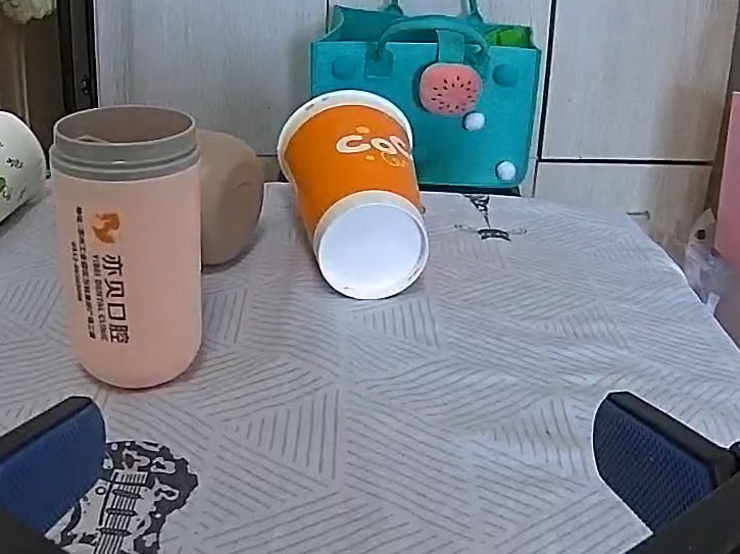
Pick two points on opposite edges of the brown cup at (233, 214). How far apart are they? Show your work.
Physical size: about 7.1 cm
Endpoints: (230, 134), (235, 260)
Size in pixels = sqrt((235 - 230)^2 + (260 - 134)^2) = 126 px
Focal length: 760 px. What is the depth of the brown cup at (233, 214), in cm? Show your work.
Depth = focal length * physical size / size in pixels = 760 * 7.1 / 126 = 42.8 cm
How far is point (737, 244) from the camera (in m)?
1.036
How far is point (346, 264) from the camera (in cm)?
40.1
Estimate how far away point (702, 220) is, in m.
1.240
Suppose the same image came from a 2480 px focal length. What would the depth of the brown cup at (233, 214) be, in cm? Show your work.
Depth = focal length * physical size / size in pixels = 2480 * 7.1 / 126 = 139.7 cm
